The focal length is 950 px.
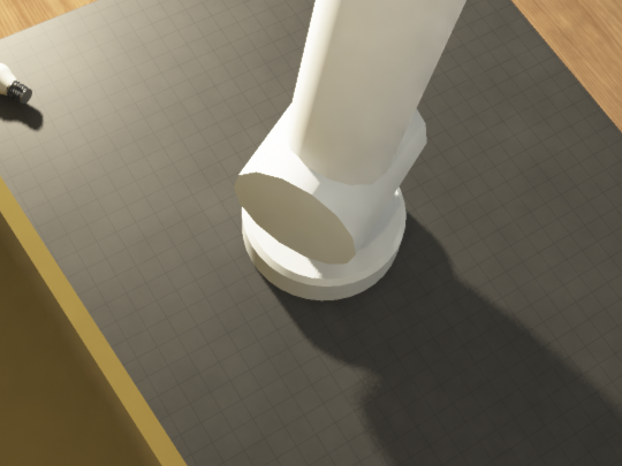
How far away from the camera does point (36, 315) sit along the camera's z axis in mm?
681

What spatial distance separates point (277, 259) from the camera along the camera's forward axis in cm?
67.8

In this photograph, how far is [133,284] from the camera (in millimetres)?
701

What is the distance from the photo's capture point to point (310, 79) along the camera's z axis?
517 mm

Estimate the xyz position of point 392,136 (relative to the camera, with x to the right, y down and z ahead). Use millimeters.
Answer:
(47, -56, 544)

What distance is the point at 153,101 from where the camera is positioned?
2.528 ft

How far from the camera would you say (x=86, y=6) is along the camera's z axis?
0.808m

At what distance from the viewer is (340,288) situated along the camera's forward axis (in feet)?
2.235

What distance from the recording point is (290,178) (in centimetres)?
58.2

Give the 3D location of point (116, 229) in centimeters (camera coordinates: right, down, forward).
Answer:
(-14.5, -0.3, 71.9)

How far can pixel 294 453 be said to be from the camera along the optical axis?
2.143ft
